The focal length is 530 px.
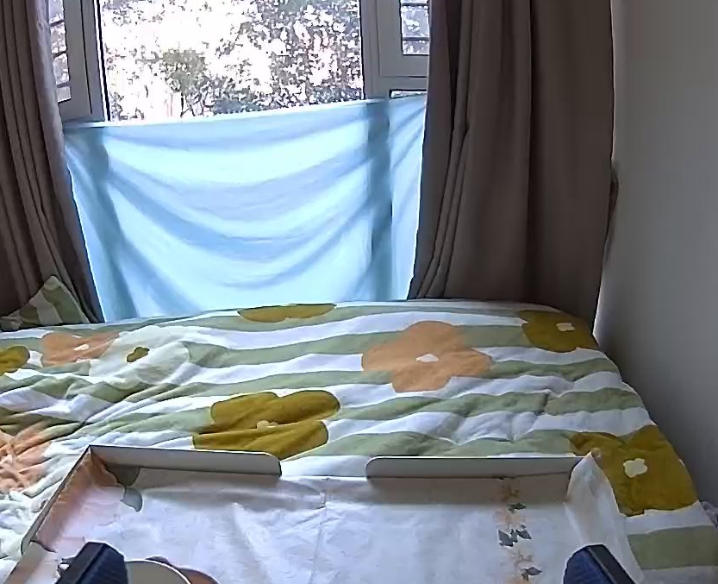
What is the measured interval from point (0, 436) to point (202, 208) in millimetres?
929

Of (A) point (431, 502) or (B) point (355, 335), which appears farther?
(B) point (355, 335)

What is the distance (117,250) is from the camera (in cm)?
163.4

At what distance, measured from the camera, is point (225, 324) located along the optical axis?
1.324m

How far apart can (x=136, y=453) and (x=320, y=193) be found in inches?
45.26

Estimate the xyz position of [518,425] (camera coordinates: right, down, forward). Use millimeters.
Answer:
(301, 241, 939)

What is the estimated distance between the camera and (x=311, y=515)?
527mm

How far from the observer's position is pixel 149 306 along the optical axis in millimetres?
1675

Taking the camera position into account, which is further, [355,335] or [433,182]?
[433,182]

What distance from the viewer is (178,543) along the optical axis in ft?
1.597

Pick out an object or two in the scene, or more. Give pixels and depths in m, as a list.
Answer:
- bed (255, 381): 1.096 m

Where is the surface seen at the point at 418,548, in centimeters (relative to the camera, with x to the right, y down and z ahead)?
(6.1, 25.1, 47.9)

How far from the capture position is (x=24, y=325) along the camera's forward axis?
1.441 m

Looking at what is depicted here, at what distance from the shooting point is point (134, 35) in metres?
1.488

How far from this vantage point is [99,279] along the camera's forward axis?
1661 mm

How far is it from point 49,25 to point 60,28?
0.042 meters

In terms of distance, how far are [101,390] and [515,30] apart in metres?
1.421

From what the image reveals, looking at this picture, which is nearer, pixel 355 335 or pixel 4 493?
pixel 4 493
